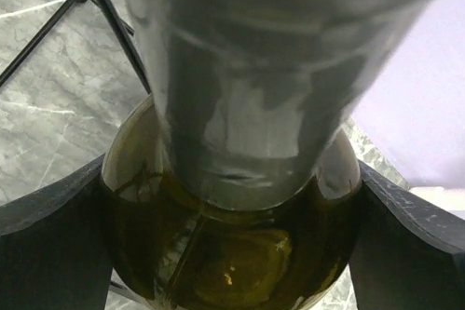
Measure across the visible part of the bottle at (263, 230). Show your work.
Real size ~ 6.7 cm
Opposite edges: (105, 203), (353, 246)
Apparent size = sqrt((353 - 105)**2 + (246 - 203)**2) = 252 px
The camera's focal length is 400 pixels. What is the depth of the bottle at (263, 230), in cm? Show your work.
Distance = focal length * real size / apparent size = 400 * 6.7 / 252 = 10.6 cm
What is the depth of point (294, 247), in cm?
9.9
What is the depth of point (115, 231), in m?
0.107
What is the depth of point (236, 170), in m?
0.082
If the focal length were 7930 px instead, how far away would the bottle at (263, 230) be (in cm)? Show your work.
Distance = focal length * real size / apparent size = 7930 * 6.7 / 252 = 210.8 cm
